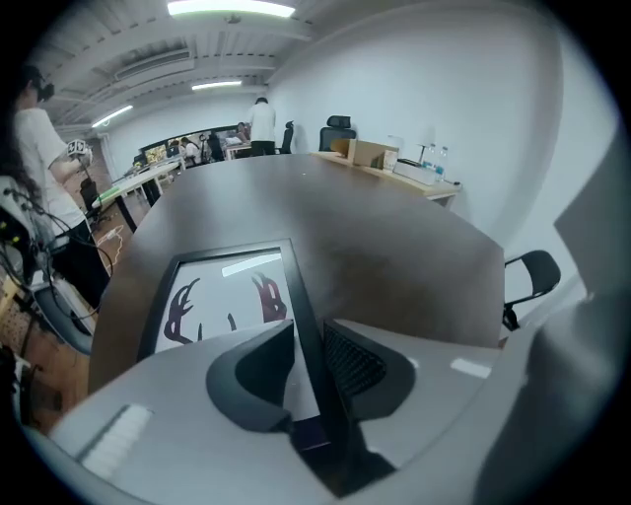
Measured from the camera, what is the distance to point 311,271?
5.58 inches

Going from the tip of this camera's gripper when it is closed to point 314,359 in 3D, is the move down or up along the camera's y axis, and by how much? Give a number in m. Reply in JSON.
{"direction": "down", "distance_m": 0.028}

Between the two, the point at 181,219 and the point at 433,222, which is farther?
the point at 433,222

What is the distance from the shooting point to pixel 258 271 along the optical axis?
13.7 cm

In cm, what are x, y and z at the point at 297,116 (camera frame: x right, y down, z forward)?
(-31.2, -250.2, 220.2)

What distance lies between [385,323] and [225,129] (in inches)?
205.60

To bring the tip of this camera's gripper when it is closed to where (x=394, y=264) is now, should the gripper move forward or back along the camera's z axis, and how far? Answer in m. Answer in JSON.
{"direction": "forward", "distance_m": 0.048}

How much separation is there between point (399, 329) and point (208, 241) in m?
0.223

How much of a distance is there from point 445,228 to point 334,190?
0.258 m

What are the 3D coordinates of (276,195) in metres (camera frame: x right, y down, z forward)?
(-0.075, -0.112, 0.284)

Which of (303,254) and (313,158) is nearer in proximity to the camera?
(303,254)

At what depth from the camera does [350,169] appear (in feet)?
1.895

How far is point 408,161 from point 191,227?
0.918m

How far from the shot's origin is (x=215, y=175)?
432 millimetres

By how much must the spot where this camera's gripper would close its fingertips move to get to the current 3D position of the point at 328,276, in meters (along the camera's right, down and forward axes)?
(0.006, -0.029, 0.029)

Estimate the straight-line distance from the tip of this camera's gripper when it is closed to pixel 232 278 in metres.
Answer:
0.091

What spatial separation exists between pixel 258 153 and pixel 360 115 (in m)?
1.517

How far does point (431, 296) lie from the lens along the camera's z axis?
126 mm

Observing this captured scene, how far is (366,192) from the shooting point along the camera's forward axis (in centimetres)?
34.6

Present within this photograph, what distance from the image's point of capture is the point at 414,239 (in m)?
0.204

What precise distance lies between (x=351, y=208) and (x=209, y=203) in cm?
27.3

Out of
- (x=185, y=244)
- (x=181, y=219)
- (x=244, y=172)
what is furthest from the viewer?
(x=244, y=172)

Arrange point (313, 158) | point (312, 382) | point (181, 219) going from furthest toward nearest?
point (313, 158)
point (181, 219)
point (312, 382)

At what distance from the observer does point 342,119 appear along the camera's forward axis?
139.3 centimetres

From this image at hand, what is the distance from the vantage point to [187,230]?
17.9 centimetres

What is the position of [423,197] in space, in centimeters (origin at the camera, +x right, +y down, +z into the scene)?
(35.1, -17.2, 40.1)

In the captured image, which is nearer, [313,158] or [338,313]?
[338,313]
